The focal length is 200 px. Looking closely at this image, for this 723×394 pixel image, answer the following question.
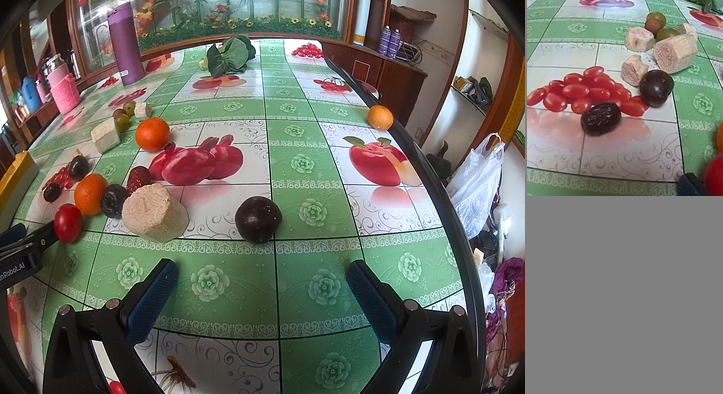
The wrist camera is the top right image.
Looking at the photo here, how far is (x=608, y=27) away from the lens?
0.228 m

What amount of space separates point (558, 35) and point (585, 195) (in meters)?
0.176

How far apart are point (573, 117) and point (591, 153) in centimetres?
3.1

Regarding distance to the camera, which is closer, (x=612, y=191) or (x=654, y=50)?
(x=612, y=191)

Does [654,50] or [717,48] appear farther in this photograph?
[717,48]

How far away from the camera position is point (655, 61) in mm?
190

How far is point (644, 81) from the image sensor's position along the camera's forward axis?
14.4 centimetres

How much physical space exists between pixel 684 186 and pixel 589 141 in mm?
67

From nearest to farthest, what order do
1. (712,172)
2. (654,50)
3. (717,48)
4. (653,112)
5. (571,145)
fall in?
(712,172), (571,145), (653,112), (654,50), (717,48)

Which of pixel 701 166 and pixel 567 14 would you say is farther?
pixel 567 14

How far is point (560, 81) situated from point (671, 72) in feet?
0.324

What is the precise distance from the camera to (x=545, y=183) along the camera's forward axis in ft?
0.332

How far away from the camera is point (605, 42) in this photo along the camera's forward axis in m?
0.204

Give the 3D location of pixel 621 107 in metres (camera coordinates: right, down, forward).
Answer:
(-0.002, 0.007, 0.148)

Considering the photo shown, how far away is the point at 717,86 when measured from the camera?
0.593 ft

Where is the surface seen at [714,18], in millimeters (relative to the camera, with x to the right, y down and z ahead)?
(170, -149, 317)

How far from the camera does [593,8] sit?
26.8 centimetres

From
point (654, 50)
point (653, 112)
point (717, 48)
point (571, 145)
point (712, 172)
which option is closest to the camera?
point (712, 172)

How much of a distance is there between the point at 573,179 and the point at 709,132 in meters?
0.106

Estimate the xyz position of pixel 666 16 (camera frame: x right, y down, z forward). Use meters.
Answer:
(0.065, -0.122, 0.275)

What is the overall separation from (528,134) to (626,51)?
0.125 m

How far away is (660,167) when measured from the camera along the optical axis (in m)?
0.118

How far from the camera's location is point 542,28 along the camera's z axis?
219 mm
